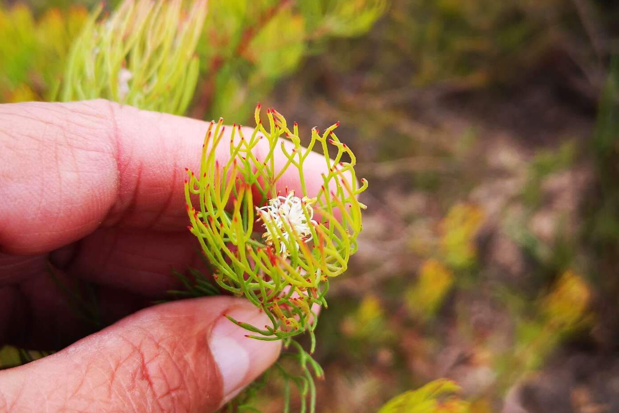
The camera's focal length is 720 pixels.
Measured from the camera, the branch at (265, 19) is 0.244 m away.
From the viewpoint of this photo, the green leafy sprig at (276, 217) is 0.136 m away.
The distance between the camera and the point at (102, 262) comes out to 0.197 m.
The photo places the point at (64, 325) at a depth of 0.201 m.
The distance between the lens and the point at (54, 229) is 0.164 m.
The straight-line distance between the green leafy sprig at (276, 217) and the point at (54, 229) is 0.058 m.
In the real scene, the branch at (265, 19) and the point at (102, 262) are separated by 0.102 m, point to point.
